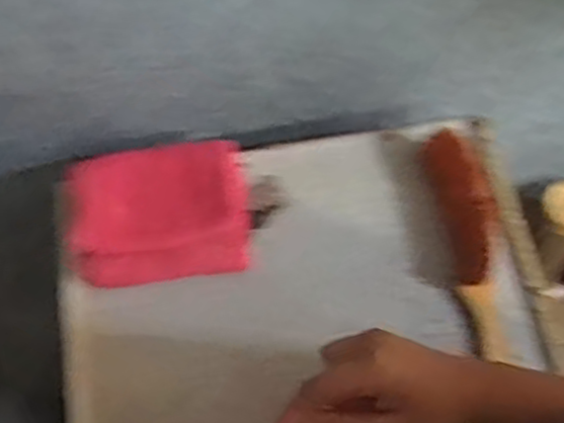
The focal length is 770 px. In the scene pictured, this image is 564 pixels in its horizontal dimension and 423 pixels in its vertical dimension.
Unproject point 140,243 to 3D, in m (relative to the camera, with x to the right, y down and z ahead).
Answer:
(-0.117, 0.026, 0.635)

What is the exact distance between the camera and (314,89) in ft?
2.344

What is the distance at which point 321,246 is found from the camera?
670 millimetres

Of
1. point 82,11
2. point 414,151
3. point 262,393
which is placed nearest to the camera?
point 82,11

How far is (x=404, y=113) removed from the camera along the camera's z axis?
76.8 centimetres

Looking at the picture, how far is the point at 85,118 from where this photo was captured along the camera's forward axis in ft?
2.247

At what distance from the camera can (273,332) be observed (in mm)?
639

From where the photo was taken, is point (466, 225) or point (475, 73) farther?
point (475, 73)

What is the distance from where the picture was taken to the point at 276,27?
2.077 ft

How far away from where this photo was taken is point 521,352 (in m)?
0.616

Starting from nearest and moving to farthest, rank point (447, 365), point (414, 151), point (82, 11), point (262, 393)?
1. point (447, 365)
2. point (82, 11)
3. point (262, 393)
4. point (414, 151)

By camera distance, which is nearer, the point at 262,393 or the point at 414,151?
the point at 262,393

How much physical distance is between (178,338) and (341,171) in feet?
0.680

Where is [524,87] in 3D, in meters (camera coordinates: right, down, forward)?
(0.244, -0.125, 0.774)

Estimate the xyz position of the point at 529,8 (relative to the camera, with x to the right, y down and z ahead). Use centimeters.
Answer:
(21.4, -17.6, 66.3)

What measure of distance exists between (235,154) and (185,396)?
0.215 m

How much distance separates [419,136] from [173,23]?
0.243 m

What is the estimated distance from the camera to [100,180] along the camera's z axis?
65.0cm

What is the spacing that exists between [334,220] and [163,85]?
18.9cm

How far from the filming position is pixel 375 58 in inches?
27.16

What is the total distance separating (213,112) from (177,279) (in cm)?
16.2

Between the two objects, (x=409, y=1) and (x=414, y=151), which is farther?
(x=414, y=151)

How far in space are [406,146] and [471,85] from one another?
110 millimetres
